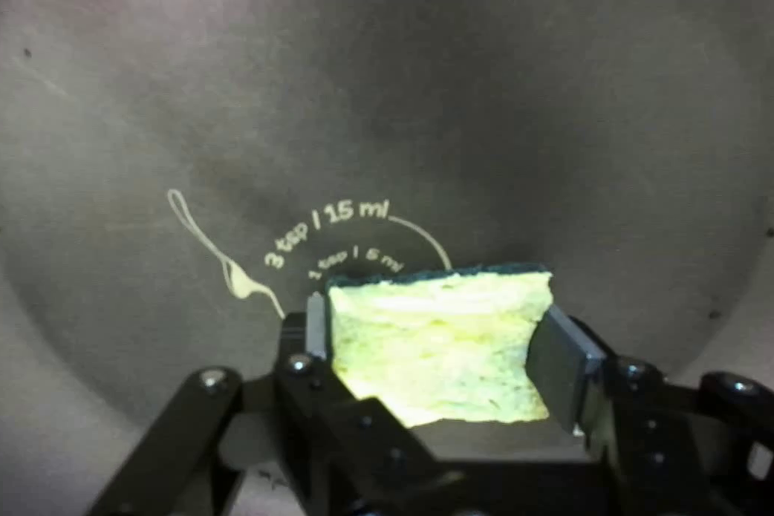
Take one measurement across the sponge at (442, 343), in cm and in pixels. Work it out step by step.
True size: about 4.5 cm
Edges: (438, 272), (448, 419)
Apparent size = sqrt((448 - 438)^2 + (419 - 272)^2) = 147 px
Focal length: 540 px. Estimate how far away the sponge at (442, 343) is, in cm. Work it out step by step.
Distance from the camera = focal length * true size / apparent size = 540 * 4.5 / 147 = 16.5 cm
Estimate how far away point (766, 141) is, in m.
0.135
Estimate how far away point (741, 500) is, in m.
0.114
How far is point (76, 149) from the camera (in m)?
0.150
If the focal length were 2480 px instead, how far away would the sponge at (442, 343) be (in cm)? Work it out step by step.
Distance from the camera = focal length * true size / apparent size = 2480 * 4.5 / 147 = 75.9 cm
